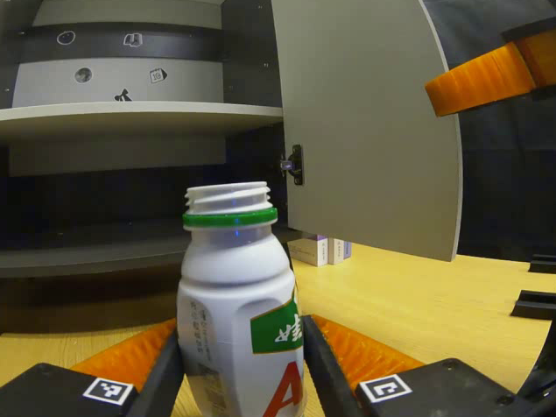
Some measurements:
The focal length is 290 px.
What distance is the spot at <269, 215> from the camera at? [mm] ~105 millimeters
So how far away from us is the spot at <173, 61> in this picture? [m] ~0.513 meters
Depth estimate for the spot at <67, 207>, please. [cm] ~41.8 centimeters
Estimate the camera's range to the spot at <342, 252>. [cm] ~55.4 centimeters
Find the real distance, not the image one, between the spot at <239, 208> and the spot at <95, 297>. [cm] ~45.3 centimeters
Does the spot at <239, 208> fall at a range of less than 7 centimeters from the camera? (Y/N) N
